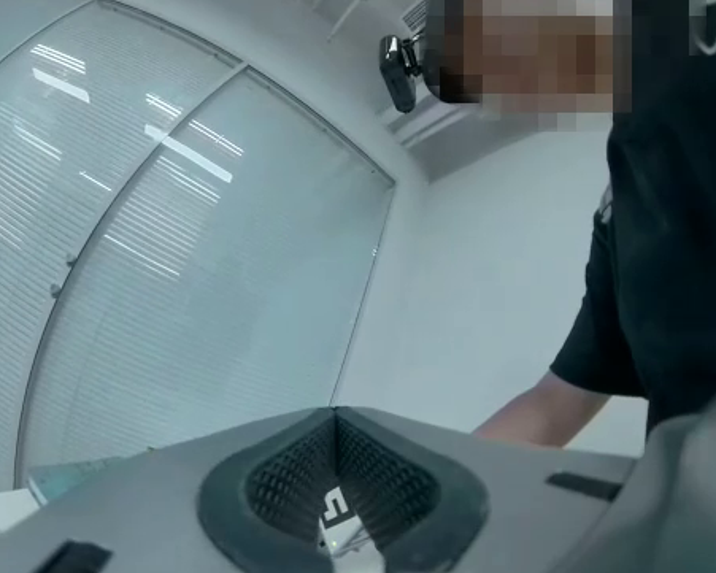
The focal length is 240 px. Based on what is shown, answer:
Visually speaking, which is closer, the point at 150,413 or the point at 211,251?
the point at 150,413

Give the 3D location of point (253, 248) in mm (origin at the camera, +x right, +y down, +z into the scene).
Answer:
(-406, -151, 868)

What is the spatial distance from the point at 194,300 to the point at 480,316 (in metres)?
1.125

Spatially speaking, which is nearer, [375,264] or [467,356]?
[467,356]

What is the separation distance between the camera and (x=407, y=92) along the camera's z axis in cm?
31.0

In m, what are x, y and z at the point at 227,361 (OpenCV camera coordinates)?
(-0.448, 0.264, 0.737)

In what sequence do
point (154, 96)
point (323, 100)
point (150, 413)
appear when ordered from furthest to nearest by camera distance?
1. point (323, 100)
2. point (154, 96)
3. point (150, 413)

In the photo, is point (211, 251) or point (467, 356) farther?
point (467, 356)

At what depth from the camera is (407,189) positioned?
5.211 feet

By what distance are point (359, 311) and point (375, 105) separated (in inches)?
61.71

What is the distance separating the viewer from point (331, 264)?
110.0cm

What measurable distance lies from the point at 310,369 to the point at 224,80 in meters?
1.455

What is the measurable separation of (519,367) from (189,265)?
1.226 m

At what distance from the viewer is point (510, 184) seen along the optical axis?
118.0 centimetres

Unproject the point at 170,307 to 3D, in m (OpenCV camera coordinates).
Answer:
(-0.607, 0.068, 0.640)

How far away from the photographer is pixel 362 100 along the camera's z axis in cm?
148.9

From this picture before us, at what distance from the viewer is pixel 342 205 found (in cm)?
121.2

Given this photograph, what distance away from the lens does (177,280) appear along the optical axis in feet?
2.184

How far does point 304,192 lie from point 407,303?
0.808m

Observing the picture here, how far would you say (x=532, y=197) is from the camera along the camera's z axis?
1041 millimetres

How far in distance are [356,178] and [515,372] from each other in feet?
4.015

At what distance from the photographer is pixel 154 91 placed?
631 mm

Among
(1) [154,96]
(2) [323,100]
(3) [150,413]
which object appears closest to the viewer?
(3) [150,413]
